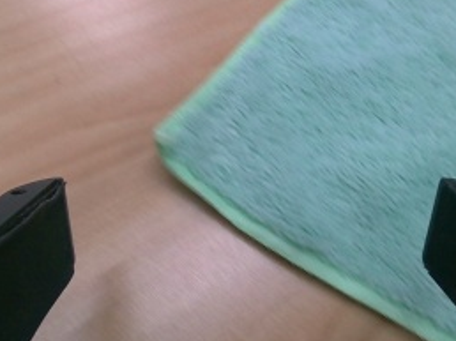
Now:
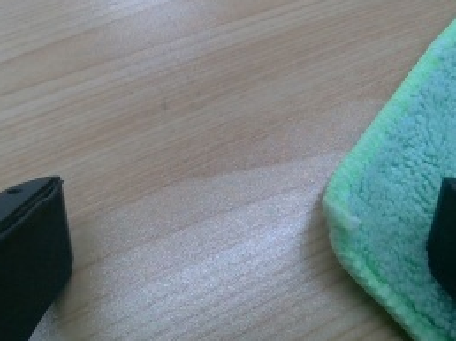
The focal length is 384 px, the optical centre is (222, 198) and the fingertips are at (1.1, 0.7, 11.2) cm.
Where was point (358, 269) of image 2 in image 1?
[181, 174]
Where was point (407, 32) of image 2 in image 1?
[242, 19]
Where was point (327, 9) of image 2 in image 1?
[186, 6]
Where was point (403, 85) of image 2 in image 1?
[233, 54]
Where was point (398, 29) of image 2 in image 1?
[236, 17]
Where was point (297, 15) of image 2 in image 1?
[163, 11]
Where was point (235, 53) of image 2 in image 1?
[130, 36]
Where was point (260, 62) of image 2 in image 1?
[142, 44]
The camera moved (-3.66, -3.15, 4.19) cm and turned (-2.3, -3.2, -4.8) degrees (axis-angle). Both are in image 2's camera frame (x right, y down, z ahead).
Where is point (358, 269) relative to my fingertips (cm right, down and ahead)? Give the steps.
Same point in image 1: (181, 174)
Lens distortion: small
Without the rotation = (181, 174) rotated by (2.3, 3.2, 4.8) degrees = (205, 156)
Parallax in x = 205 - 358 = -153 px
Pixels from centre = 205 - 222 = -17 px
Depth = (focal length · move right - pixels from centre · move ahead) / parallax = (384 · (-3.66) - (-17) · 4.19) / (-153) = (-1405.44 - (-71.23)) / (-153) = -1334.21 / (-153) = 8.7 cm
Right of the camera = (x - centre x) · depth / focal length = (358 - 222) · 8.7 / 384 = 3.1 cm
Down from the camera = (y - centre y) · depth / focal length = (269 - 198) · 8.7 / 384 = 1.6 cm
Offset = (right, down, depth) - fingertips = (3.1, 1.6, 8.7) - (1.1, 0.7, 11.2) = (2.0, 0.9, -2.5) cm
Would closing now pinch that exact spot? maybe
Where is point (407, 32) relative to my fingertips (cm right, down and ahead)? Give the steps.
Same point in image 1: (242, 19)
Lens distortion: small
Without the rotation = (242, 19) rotated by (2.3, 3.2, 4.8) degrees = (280, 2)
Parallax in x = 280 - 407 = -127 px
Pixels from centre = 280 - 222 = 58 px
Depth = (focal length · move right - pixels from centre · move ahead) / parallax = (384 · (-3.66) - 58 · 4.19) / (-127) = (-1405.44 - 243.02) / (-127) = -1648.46 / (-127) = 13.0 cm
Right of the camera = (x - centre x) · depth / focal length = (407 - 222) · 13.0 / 384 = 6.3 cm
Down from the camera = (y - centre y) · depth / focal length = (32 - 198) · 13.0 / 384 = -5.6 cm
Offset = (right, down, depth) - fingertips = (6.3, -5.6, 13.0) - (1.1, 0.7, 11.2) = (5.2, -6.3, 1.8) cm
Would closing now pinch that exact spot? no
